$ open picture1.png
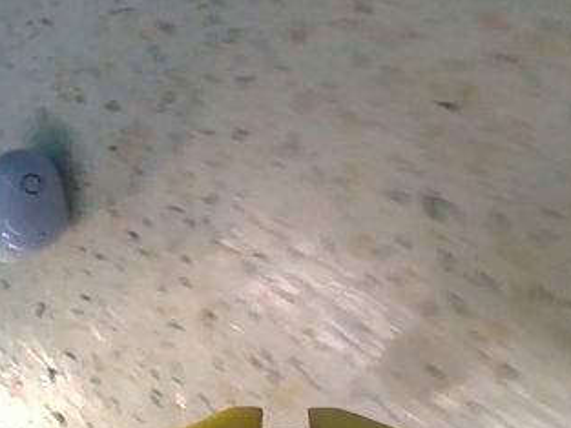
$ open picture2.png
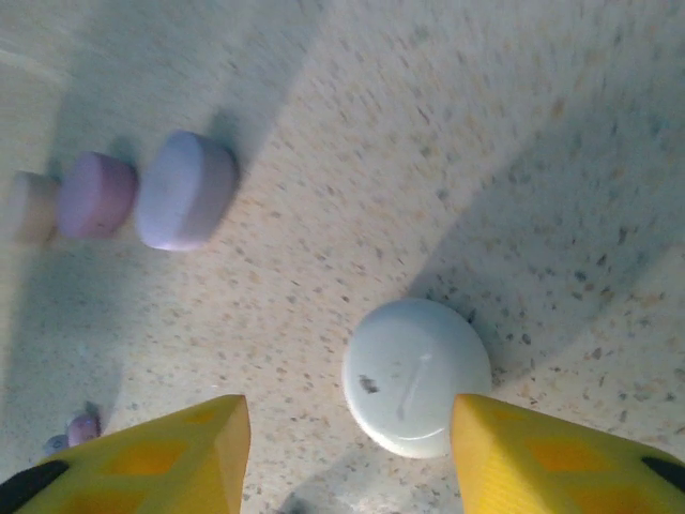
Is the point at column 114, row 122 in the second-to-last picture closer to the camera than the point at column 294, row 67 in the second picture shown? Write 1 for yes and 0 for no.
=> 1
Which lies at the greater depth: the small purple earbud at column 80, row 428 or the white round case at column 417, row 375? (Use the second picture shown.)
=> small purple earbud
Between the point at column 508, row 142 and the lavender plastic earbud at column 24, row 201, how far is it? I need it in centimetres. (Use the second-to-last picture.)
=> 9.4
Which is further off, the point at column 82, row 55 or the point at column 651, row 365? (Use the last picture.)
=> point at column 82, row 55
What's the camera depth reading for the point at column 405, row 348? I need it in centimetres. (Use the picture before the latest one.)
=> 12.3
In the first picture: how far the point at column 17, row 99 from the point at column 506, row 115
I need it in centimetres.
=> 10.5
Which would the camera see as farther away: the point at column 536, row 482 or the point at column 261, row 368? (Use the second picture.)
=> point at column 261, row 368
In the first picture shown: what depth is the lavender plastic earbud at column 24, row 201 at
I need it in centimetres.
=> 14.4
